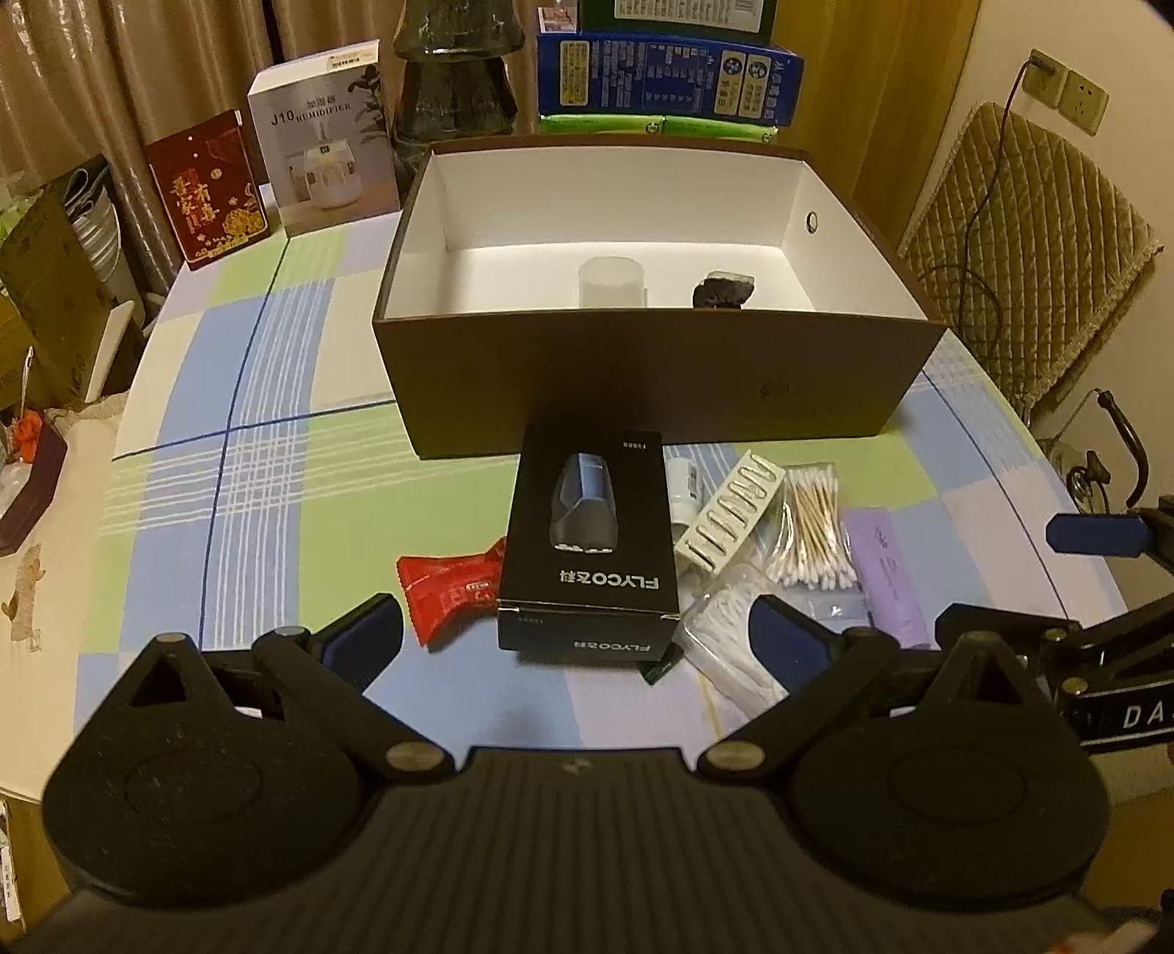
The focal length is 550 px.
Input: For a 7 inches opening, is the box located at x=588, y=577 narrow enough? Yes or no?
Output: yes
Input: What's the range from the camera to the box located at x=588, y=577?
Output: The camera is 0.236 meters from the box located at x=588, y=577.
